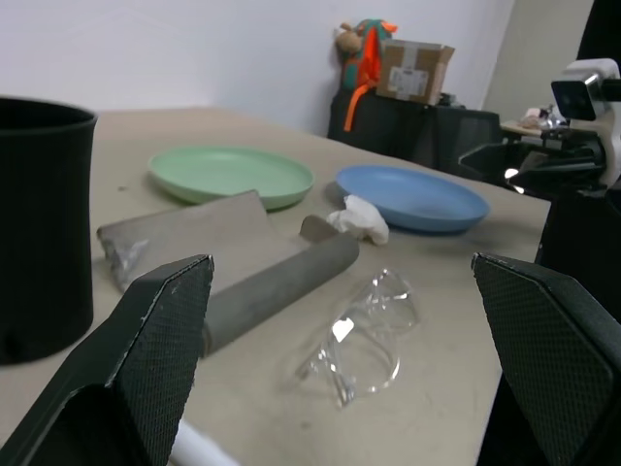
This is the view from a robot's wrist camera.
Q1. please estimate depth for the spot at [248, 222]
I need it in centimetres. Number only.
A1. 29.2

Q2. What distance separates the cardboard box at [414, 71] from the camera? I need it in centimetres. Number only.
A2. 111.8

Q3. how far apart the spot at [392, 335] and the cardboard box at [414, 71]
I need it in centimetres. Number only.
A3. 108.9

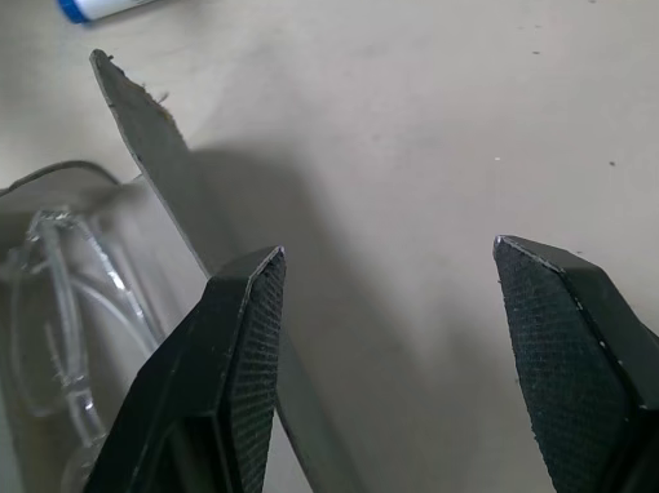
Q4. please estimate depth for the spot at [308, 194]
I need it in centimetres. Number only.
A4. 16.0

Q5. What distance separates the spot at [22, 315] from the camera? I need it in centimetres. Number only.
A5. 14.9

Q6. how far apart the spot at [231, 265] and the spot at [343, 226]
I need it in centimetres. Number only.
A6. 6.8

